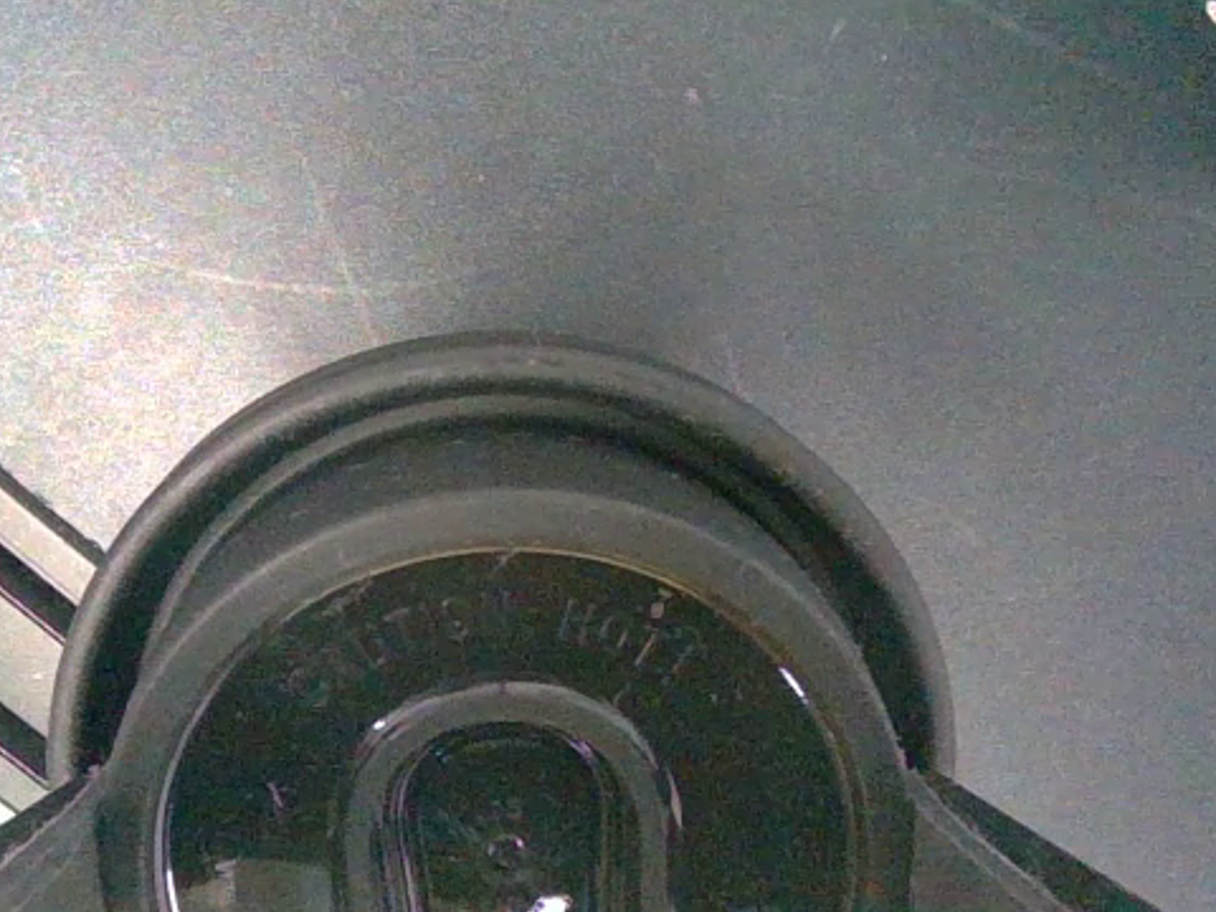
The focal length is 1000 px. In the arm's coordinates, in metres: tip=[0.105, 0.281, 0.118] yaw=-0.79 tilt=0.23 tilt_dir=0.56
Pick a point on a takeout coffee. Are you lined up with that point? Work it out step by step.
Takeout coffee: pixel (502, 806)
Where the gripper would land: (507, 824)
Error right in the picture ≈ -0.001 m
Error up in the picture ≈ 0.005 m
Picture right, in the arm's axes = (cos(yaw), sin(yaw)) = (cos(-0.79), sin(-0.79)) = (0.704, -0.710)
Picture up, in the arm's axes = (-sin(yaw), cos(yaw)) = (0.710, 0.704)
Move = error right * picture right + error up * picture up = -0.001 * (0.704, -0.710) + 0.005 * (0.710, 0.704) = (0.003, 0.004) m
Goal = tip + move = (0.105, 0.281) + (0.003, 0.004) = (0.108, 0.285) m
Length of the move = sqrt(0.003^2 + 0.004^2) = 0.005 m
Lined up (within 0.02 m)? 0.005 < 0.02, so yes
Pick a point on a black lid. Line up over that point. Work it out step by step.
Black lid: pixel (502, 629)
Where the gripper would land: (507, 824)
Error right in the picture ≈ 0.000 m
Error up in the picture ≈ 0.023 m
Picture right, in the arm's axes = (cos(yaw), sin(yaw)) = (cos(-0.79), sin(-0.79)) = (0.704, -0.710)
Picture up, in the arm's axes = (-sin(yaw), cos(yaw)) = (0.710, 0.704)
Move = error right * picture right + error up * picture up = 0.000 * (0.704, -0.710) + 0.023 * (0.710, 0.704) = (0.016, 0.016) m
Goal = tip + move = (0.105, 0.281) + (0.016, 0.016) = (0.121, 0.297) m
Length of the move = sqrt(0.016^2 + 0.016^2) = 0.023 m
Lined up already (within 0.02 m)? 0.023 >= 0.02, so no
